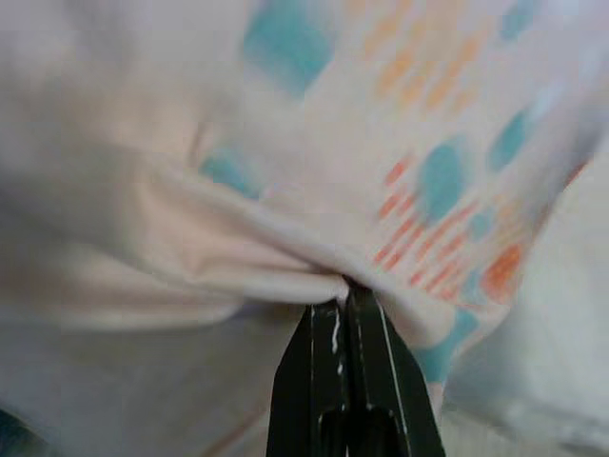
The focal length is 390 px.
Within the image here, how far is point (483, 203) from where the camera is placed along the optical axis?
0.131 metres

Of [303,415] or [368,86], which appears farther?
[368,86]

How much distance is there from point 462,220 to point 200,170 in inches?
3.51

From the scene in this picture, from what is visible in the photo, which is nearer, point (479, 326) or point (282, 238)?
point (282, 238)

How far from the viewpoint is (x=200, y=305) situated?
0.082 m

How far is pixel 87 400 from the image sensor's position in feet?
0.344

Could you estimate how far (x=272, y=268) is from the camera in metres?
0.084

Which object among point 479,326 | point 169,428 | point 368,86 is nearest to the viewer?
point 368,86

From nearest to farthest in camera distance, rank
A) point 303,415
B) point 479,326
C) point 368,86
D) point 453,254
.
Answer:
point 303,415, point 368,86, point 453,254, point 479,326

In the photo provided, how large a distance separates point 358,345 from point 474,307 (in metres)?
0.100

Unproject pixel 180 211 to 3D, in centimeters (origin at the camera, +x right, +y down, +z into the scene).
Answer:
(-2.4, -0.3, 7.3)

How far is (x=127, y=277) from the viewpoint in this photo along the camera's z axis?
2.91 inches

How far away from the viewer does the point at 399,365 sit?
7.5cm

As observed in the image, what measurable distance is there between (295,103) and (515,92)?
2.94 inches

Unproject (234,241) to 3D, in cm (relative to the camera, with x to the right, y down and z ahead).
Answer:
(-1.5, 0.2, 8.0)

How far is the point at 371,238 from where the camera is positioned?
10.2 centimetres

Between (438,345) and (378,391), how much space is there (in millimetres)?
68

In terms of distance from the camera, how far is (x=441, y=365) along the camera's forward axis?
0.131 m

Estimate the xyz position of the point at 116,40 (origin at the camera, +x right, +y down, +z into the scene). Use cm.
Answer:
(-3.3, -3.3, 6.8)

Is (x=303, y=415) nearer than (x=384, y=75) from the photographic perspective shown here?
Yes

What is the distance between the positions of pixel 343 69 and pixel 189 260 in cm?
5.1

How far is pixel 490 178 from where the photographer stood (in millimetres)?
126

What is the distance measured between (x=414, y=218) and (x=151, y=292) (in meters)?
0.073
